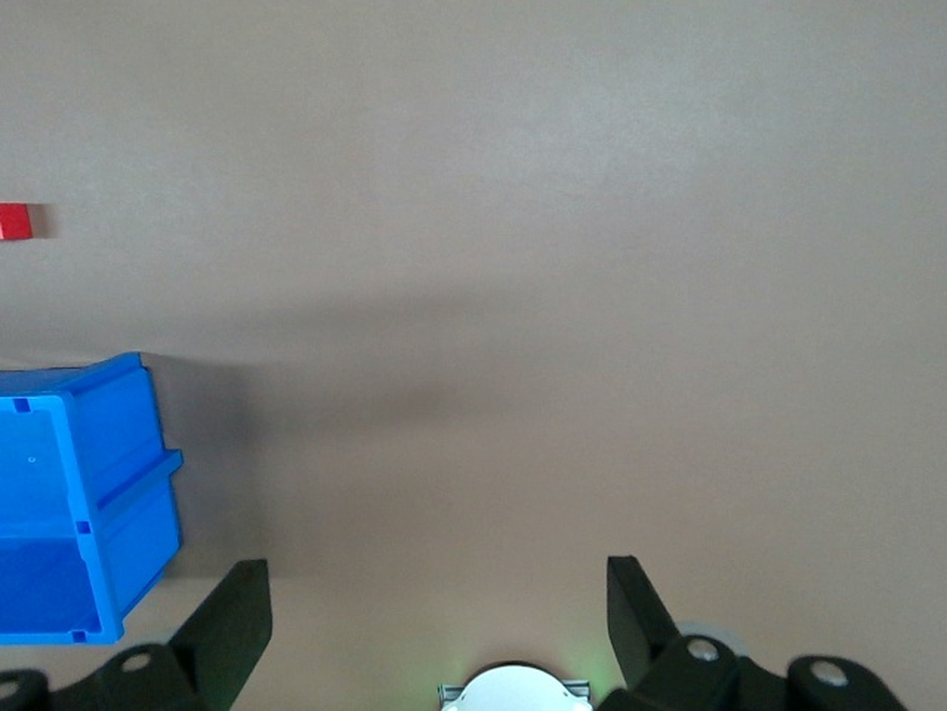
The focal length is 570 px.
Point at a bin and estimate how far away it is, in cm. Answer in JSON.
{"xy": [89, 489], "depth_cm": 50.4}
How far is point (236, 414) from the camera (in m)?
0.633
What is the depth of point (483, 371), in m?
0.607
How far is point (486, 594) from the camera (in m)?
0.678
